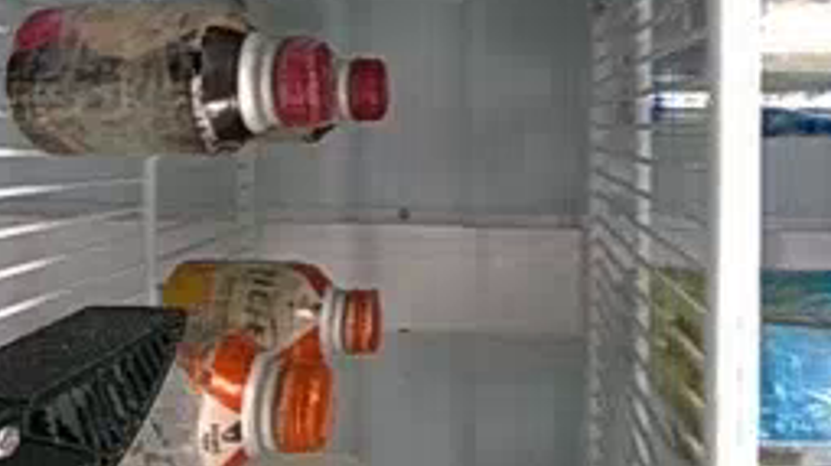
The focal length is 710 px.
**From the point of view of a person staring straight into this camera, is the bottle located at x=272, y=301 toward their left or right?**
right

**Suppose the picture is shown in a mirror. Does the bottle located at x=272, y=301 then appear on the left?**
no

